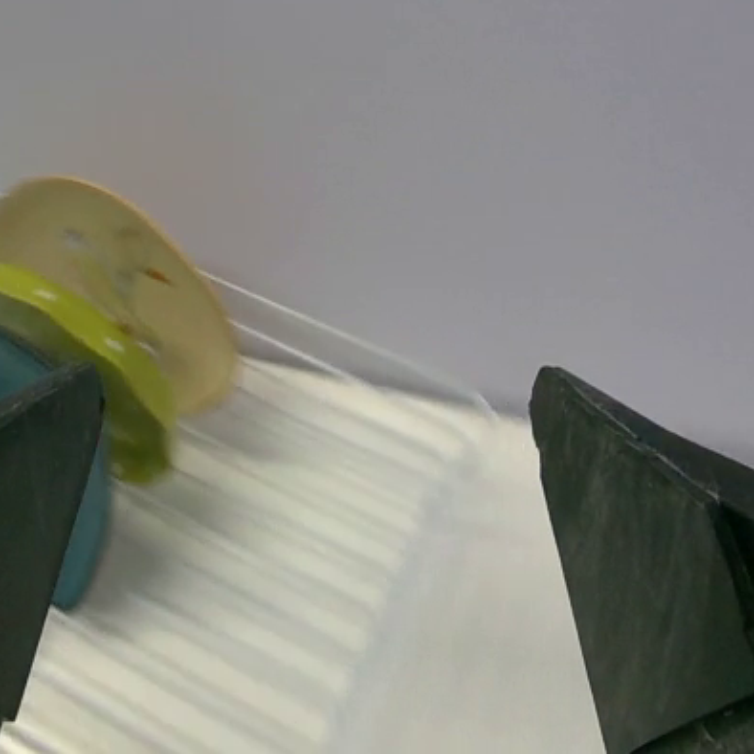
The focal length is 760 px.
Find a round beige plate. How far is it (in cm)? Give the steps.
Position in the image: (60, 226)
Opposite edges: (12, 190), (232, 372)
Span in the image = sqrt((232 - 12)**2 + (372 - 190)**2) = 286 px
Physical span ~ 17.9 cm
Depth = focal length * physical span / span in the image = 760 * 17.9 / 286 = 47.6 cm
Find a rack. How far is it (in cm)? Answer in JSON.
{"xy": [234, 624], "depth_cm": 48.3}
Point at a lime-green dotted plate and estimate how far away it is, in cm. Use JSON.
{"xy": [29, 305], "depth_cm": 42.0}
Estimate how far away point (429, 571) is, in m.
0.520
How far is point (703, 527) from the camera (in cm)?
7.9
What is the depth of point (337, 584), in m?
0.508
